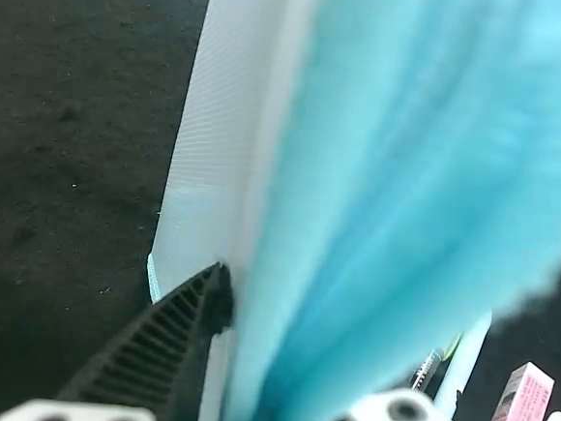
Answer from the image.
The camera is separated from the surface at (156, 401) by 3.2 inches.
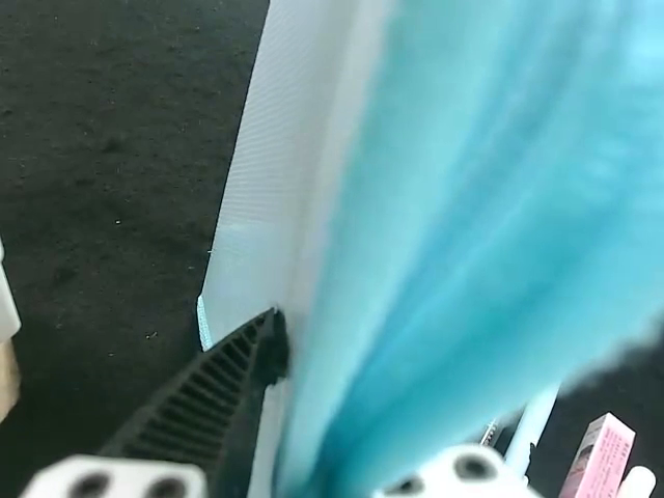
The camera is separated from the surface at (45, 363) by 7.6 inches.
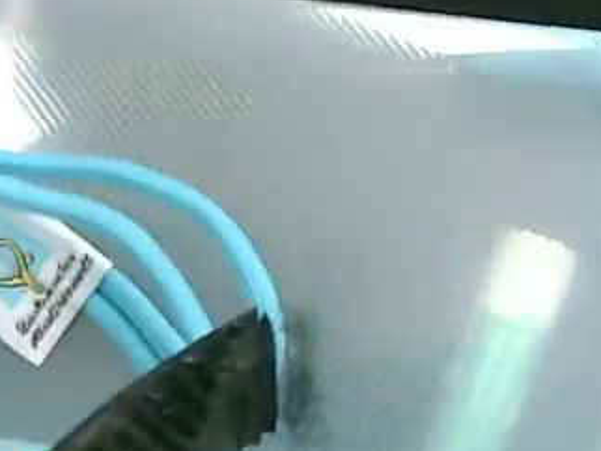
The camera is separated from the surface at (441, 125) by 6.5 inches.
